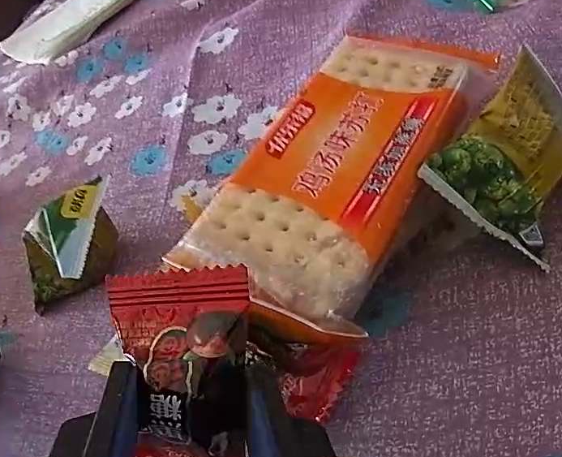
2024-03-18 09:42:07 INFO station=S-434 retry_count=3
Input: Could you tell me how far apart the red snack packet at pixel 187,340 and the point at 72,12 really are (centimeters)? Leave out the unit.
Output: 51.5
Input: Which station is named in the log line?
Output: The station is S-434.
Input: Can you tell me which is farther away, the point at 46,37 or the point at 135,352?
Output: point at 46,37
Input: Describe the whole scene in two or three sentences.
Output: Several packaged snacks lie on a purple cloth printed with white and blue flowers. An orange and clear packet of crackers is near the middle, with small green and yellow pouches on either side of it. At the bottom, dark gripper jaws are at a small red packet, and another red packet is partly hidden behind it.
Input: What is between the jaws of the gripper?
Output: A small red and black packet with a crimped top edge is between the jaws.
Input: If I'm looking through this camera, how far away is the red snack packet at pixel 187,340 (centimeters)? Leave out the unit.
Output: 11.3
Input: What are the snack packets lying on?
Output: A purple flowered cloth
